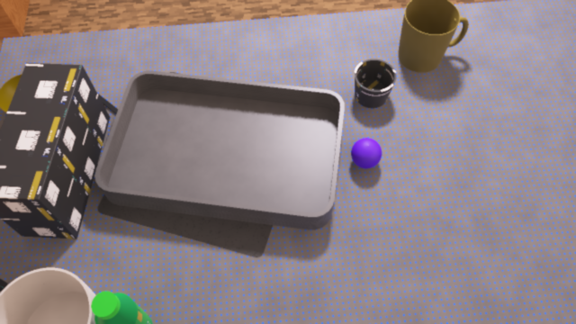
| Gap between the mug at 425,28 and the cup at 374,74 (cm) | 5.2 cm |
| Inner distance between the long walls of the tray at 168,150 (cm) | 22.0 cm |
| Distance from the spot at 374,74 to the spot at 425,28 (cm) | 14.2 cm |
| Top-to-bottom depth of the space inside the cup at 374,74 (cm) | 4.8 cm |
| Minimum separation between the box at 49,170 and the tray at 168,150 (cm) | 2.2 cm |
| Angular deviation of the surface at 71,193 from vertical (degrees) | 0° |
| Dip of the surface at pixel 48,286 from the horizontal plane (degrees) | 87° |
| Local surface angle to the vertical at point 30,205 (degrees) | 0° |
